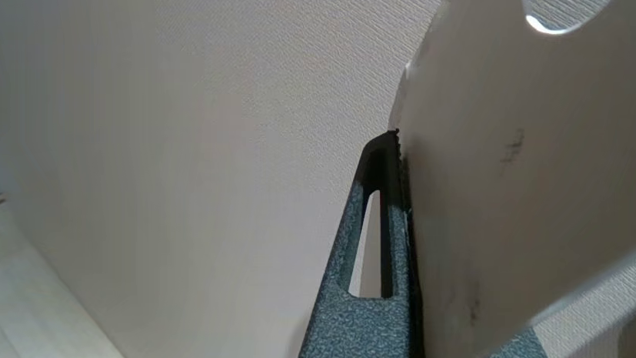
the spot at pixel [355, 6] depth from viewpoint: 16.2 cm
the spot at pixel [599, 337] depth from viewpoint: 15.2 cm
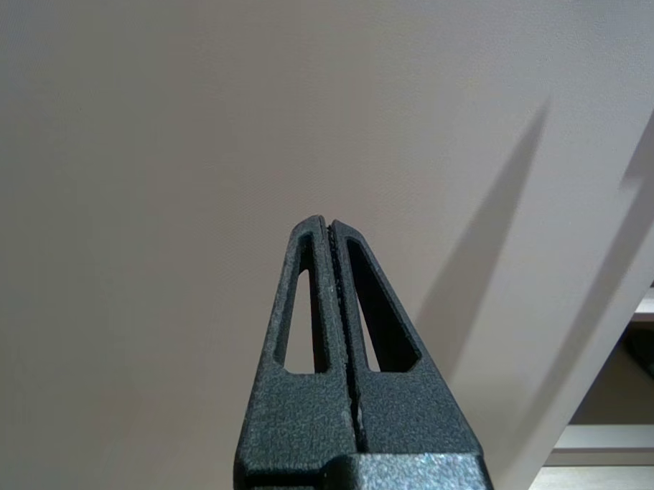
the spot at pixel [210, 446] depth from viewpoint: 65.0 cm
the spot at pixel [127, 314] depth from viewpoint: 49.8 cm
